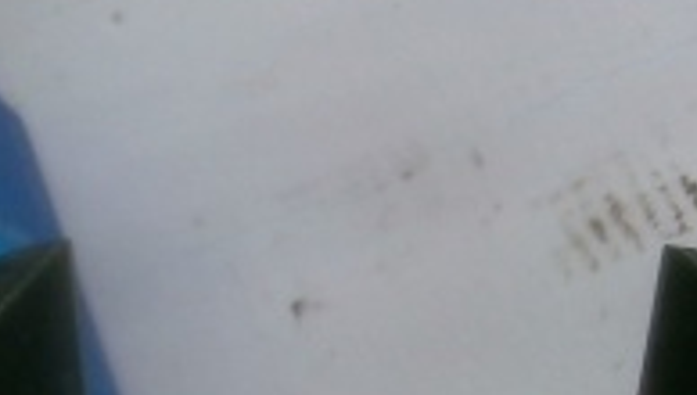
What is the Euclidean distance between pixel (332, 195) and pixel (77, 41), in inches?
That's roughly 5.3 inches.
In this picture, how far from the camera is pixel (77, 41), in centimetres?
35.0 centimetres.
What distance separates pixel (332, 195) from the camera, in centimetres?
The depth is 34.4 centimetres.
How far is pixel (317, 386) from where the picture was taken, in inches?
It's roughly 12.9 inches from the lens.
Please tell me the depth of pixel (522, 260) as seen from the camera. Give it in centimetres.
Pixel (522, 260) sits about 34.4 centimetres away.
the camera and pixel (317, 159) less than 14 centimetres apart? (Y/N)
N
